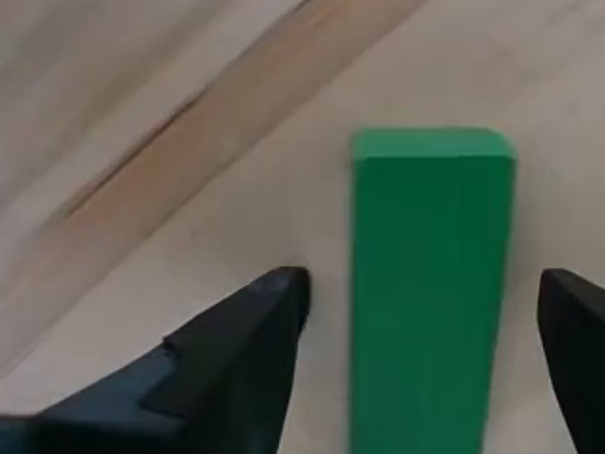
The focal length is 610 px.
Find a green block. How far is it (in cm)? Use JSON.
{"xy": [433, 179], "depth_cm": 9.5}
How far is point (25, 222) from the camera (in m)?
0.102
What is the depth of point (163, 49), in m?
0.093
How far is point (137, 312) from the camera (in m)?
0.111
